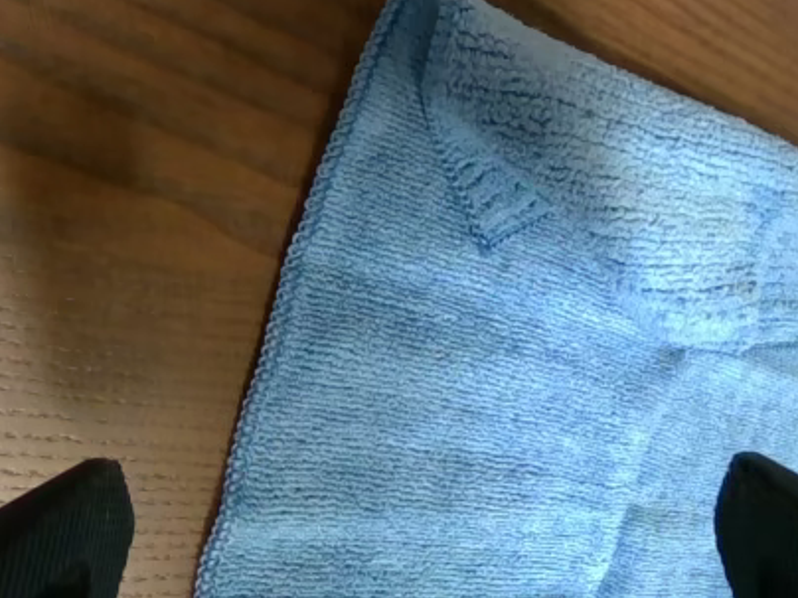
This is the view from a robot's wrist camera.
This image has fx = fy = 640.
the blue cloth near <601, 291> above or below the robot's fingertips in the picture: above
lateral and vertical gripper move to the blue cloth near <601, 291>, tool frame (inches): right: 2.5, down: 1.2
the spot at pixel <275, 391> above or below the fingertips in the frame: above
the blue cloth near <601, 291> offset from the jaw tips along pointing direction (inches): 4.5
